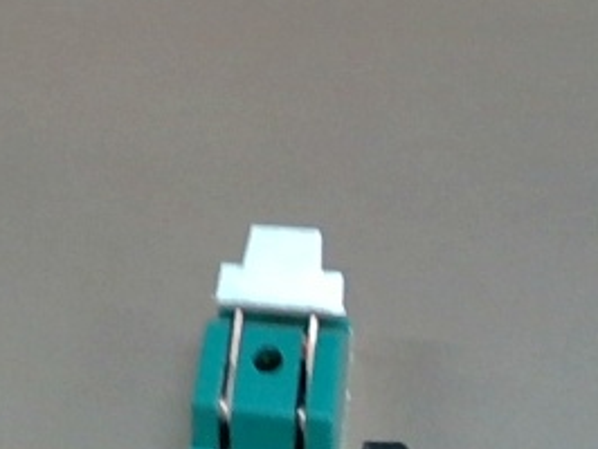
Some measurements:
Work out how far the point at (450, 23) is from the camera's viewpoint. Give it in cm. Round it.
About 40cm
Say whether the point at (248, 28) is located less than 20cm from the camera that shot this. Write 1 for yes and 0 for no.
0
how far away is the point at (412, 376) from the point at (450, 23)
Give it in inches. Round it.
About 7in
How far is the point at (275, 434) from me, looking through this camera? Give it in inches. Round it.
About 10in
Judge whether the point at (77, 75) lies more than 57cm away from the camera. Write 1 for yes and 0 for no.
0
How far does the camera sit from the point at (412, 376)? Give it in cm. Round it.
About 30cm
